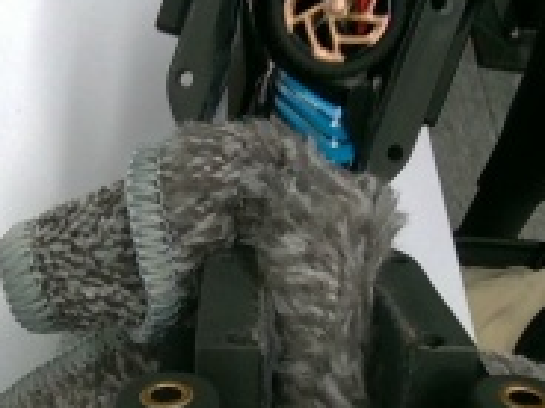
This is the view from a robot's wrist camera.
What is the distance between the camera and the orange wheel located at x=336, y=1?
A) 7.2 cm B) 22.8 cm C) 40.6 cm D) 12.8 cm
D) 12.8 cm
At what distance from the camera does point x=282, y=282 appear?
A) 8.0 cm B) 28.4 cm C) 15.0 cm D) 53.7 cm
A) 8.0 cm
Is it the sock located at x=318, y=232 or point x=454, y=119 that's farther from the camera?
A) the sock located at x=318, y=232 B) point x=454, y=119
B) point x=454, y=119
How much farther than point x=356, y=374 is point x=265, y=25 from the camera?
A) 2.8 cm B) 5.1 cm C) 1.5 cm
B) 5.1 cm
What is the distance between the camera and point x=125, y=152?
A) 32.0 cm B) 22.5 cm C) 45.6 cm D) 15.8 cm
B) 22.5 cm
